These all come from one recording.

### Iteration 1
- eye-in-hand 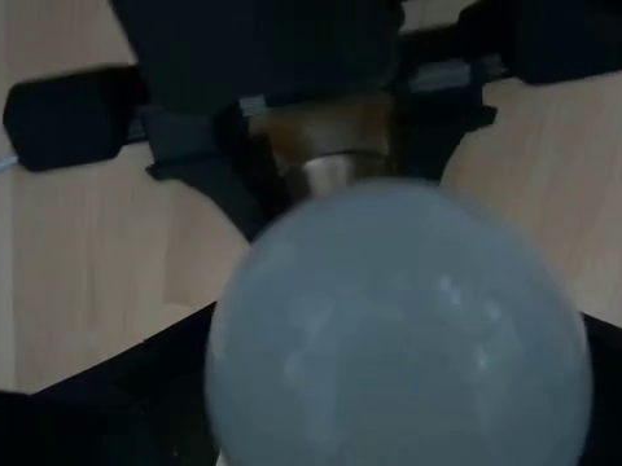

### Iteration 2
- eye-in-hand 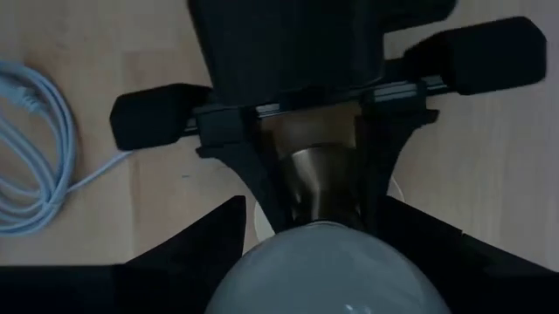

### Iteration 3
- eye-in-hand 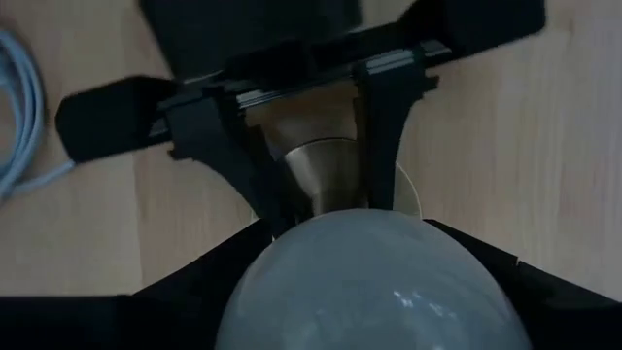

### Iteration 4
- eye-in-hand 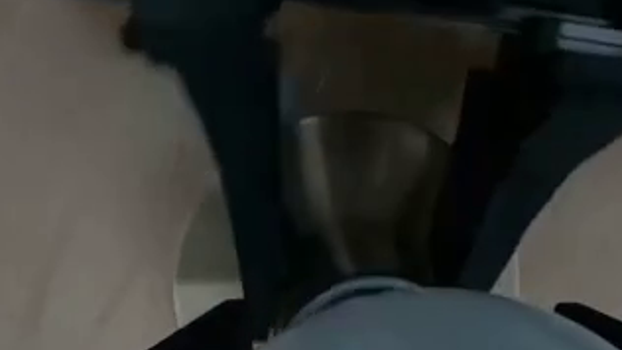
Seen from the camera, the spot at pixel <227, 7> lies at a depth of 12 centimeters.
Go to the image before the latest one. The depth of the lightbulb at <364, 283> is 6 centimeters.
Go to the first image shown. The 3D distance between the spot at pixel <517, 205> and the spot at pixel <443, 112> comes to 8 centimeters.
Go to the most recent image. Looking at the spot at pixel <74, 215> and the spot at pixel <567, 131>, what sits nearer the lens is the spot at pixel <567, 131>.
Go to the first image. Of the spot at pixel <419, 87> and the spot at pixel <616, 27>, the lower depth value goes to the spot at pixel <616, 27>.
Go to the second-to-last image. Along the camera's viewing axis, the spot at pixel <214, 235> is 20 centimeters out.
